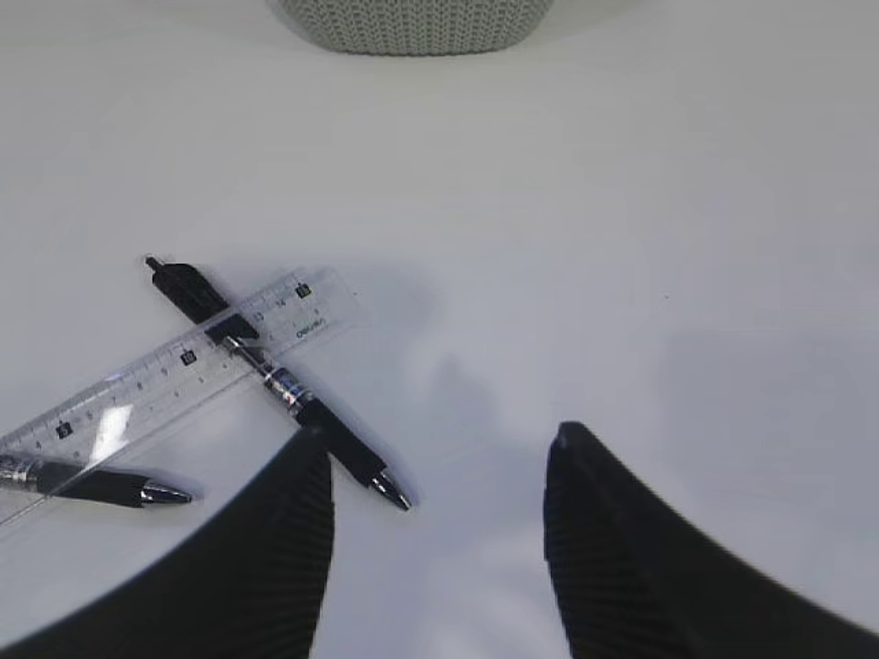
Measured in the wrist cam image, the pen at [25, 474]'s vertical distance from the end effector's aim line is 83 mm down.
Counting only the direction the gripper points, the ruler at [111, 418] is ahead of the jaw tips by 116 mm.
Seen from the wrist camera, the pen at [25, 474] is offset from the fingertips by 145 mm left.
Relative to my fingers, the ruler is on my left.
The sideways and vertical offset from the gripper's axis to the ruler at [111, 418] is 118 mm left and 70 mm down.
